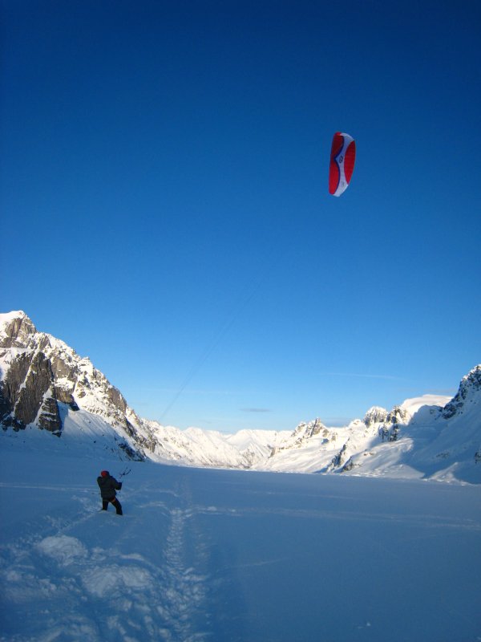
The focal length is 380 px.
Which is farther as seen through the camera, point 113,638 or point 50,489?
point 50,489

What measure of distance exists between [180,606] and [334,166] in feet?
66.8

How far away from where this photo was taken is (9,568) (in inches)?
262

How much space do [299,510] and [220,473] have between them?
41.5 m

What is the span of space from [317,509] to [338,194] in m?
15.6

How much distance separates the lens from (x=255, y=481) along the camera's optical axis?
126 feet

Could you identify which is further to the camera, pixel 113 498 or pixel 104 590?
pixel 113 498

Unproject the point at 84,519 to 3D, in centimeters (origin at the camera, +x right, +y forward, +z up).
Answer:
(-464, 1121, -591)

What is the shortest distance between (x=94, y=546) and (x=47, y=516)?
293cm

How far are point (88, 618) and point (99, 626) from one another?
27 centimetres

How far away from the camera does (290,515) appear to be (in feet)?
49.0

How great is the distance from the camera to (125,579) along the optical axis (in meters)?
6.80

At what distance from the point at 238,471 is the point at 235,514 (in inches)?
2514

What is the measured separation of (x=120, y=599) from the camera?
6.03 m

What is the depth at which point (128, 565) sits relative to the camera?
7.43 meters

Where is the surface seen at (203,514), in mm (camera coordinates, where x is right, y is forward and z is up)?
(-1448, 14617, -7488)

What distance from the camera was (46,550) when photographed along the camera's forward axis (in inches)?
308

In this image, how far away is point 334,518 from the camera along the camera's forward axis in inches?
573

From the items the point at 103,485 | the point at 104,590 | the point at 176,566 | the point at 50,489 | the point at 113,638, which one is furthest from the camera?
the point at 50,489

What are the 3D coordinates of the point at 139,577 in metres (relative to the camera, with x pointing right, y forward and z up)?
(-1.87, 6.93, -4.72)

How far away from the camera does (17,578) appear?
633cm

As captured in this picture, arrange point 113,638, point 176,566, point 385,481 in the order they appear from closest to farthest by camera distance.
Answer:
point 113,638 → point 176,566 → point 385,481

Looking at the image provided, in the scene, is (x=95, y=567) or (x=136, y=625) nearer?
(x=136, y=625)
